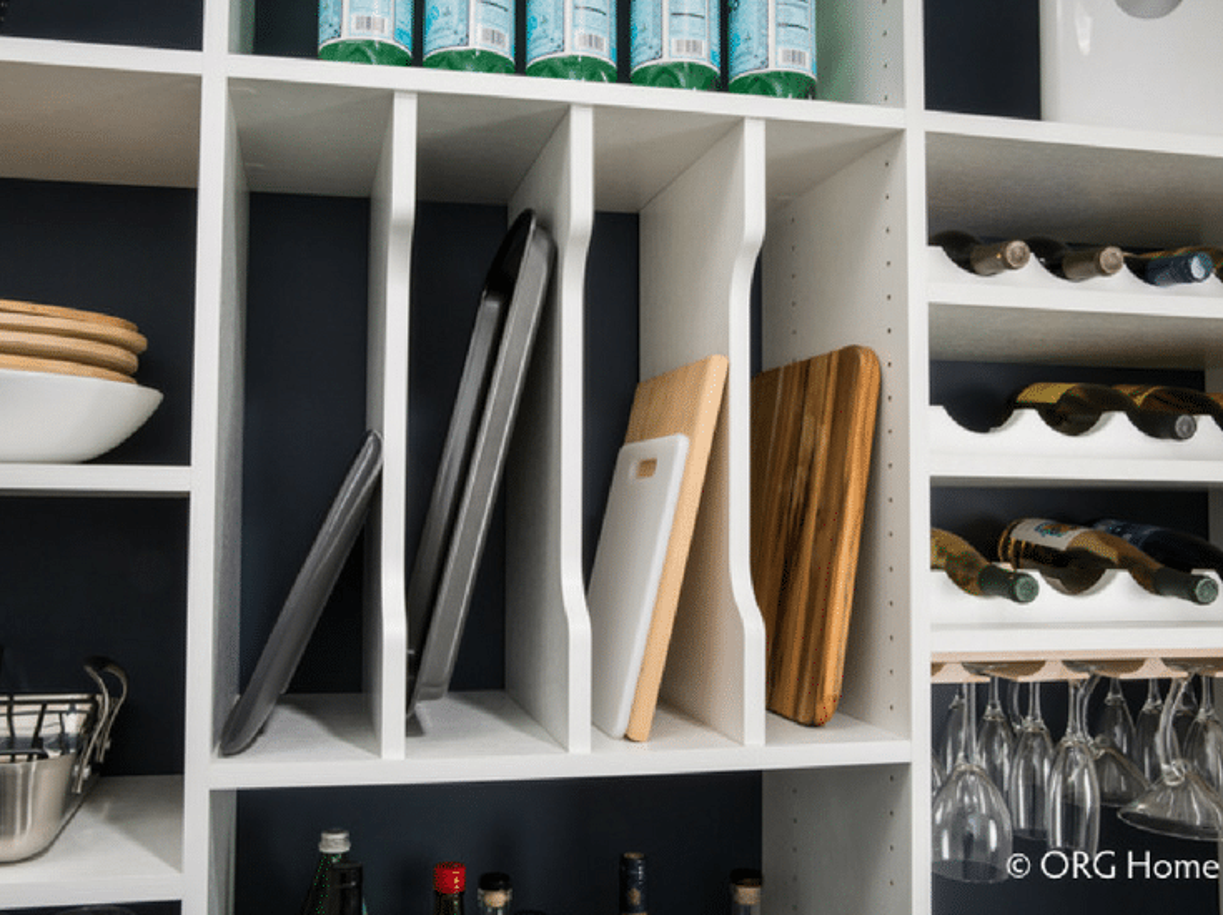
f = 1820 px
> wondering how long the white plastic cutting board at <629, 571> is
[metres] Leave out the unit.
0.26
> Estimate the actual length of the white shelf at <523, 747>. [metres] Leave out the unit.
0.58
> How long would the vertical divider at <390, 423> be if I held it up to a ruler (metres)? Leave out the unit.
0.54
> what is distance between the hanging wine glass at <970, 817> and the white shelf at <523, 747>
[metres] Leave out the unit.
0.44
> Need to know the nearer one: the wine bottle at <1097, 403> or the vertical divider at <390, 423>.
vertical divider
